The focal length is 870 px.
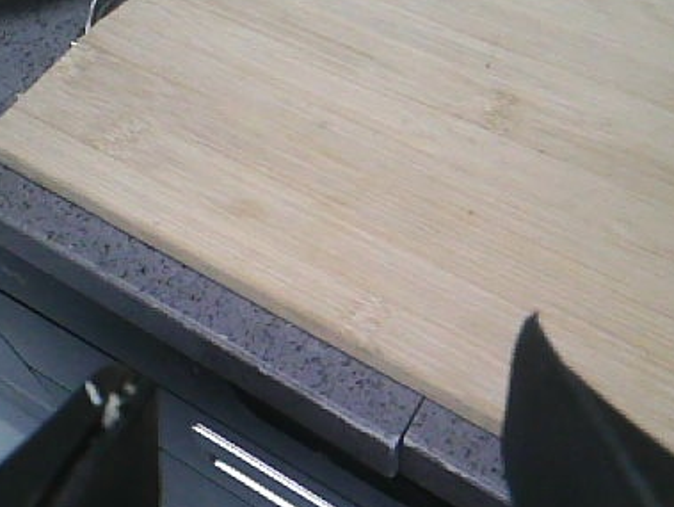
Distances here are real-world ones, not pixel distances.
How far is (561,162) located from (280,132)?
0.114 m

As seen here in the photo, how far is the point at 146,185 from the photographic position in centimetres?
35.2

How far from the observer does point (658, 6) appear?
39.0cm

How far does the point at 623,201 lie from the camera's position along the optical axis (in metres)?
0.340

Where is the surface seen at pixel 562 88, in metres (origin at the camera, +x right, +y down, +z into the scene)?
(0.095, -0.070, 0.369)

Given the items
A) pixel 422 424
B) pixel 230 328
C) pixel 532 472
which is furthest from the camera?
pixel 230 328

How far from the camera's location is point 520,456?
10.9cm

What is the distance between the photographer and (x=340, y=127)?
36.2 centimetres

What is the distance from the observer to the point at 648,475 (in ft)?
0.277

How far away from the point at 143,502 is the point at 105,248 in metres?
0.255

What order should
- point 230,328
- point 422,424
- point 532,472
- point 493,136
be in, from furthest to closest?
point 493,136
point 230,328
point 422,424
point 532,472

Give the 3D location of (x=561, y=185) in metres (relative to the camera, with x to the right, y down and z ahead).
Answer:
(0.087, -0.027, 0.345)

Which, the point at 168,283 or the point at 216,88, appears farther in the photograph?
the point at 216,88

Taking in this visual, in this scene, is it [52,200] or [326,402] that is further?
[52,200]

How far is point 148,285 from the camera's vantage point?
0.342 metres

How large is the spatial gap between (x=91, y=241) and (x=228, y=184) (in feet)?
0.199

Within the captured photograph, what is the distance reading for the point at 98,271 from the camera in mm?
347

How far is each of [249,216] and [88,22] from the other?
0.494 feet

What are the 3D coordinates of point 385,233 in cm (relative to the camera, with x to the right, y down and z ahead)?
(1.8, -0.8, 33.6)

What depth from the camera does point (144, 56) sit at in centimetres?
38.6

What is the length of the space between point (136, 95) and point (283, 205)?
0.089m

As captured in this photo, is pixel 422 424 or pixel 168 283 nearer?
pixel 422 424

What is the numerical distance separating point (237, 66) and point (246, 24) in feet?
0.086
